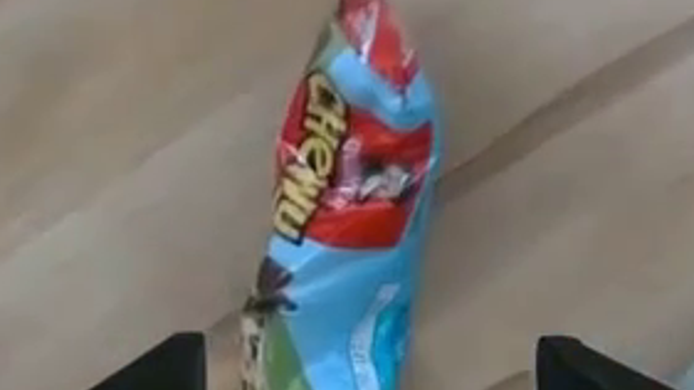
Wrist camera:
Q1. In three-dimensional space, how far apart are the spot at pixel column 174, row 317 and the spot at pixel column 18, row 139?
A1. 51 mm

Q2. how far away is the spot at pixel column 18, row 139 from the camera in this shot
A2. 165 mm

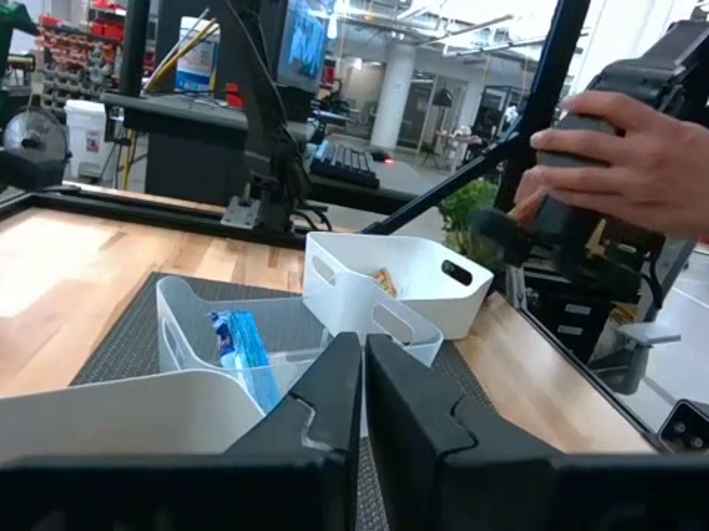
Q3. In three-dimensional space, how far apart are the spot at pixel column 508, row 146 and the spot at pixel column 643, row 30?
A3. 3000 mm

Q4. how far away is the spot at pixel column 220, row 376 from the camera in this shot
A4. 244 mm

